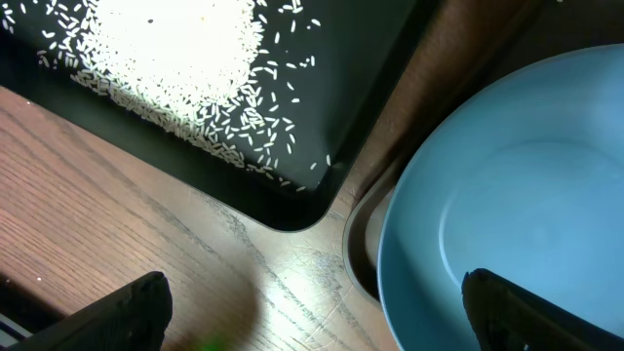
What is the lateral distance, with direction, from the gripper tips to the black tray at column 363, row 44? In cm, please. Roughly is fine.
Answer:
3 to the right
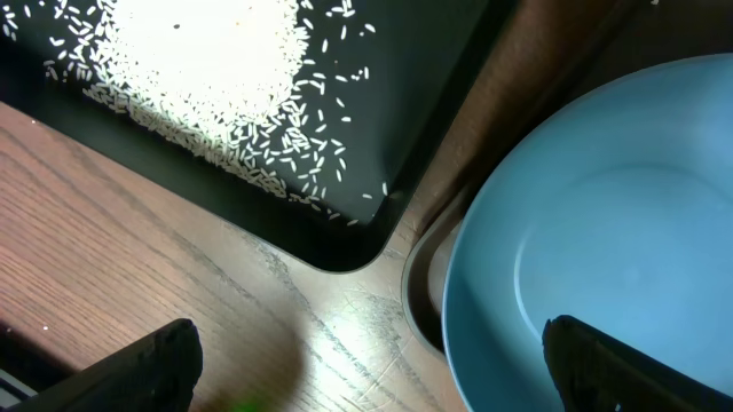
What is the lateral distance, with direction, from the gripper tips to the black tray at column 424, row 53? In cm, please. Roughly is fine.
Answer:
3 to the right
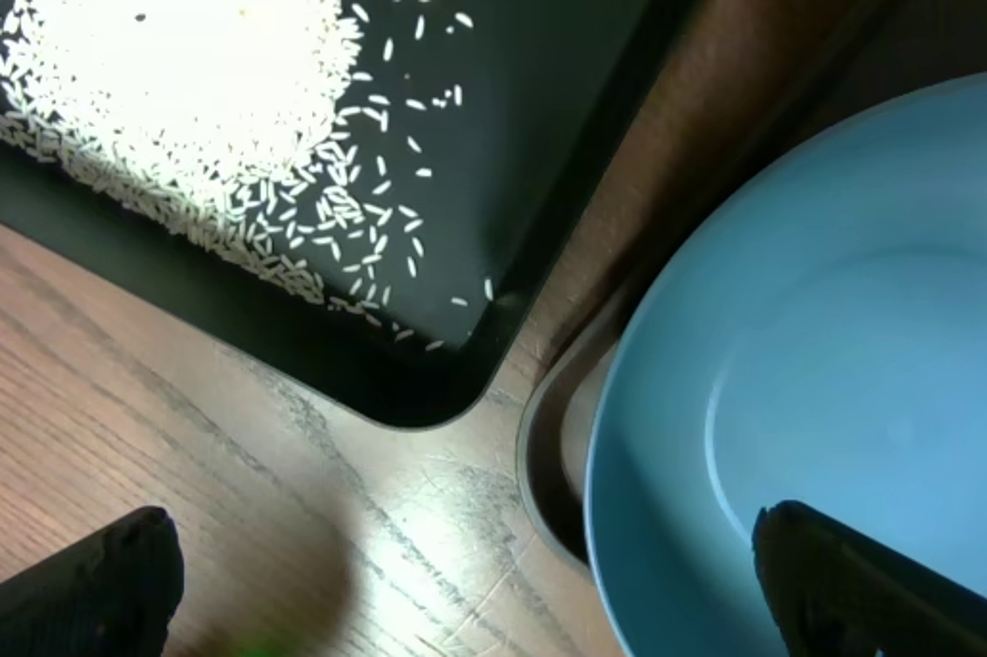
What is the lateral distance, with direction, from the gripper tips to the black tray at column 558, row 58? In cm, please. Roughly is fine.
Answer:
3 to the right
